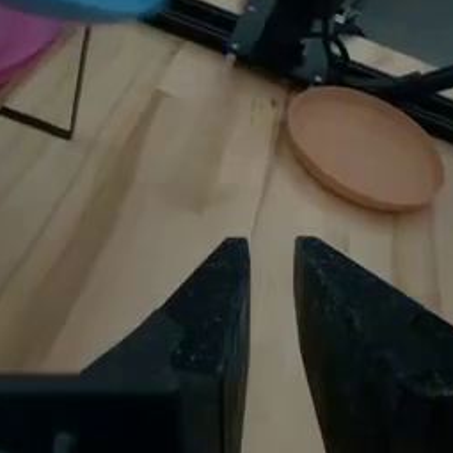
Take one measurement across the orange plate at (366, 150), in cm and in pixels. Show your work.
Actual size ≈ 18.8 cm
Edge pixels: (289, 105), (436, 193)
Apparent size = √((436 - 289)² + (193 - 105)²) = 171 px
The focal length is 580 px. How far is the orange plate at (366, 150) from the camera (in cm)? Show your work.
Distance = focal length · actual size / apparent size = 580 · 18.8 / 171 = 63.8 cm
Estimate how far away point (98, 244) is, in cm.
45.8
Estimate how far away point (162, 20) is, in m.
0.715
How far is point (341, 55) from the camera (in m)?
0.749
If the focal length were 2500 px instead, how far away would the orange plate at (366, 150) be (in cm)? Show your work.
Distance = focal length · actual size / apparent size = 2500 · 18.8 / 171 = 274.9 cm
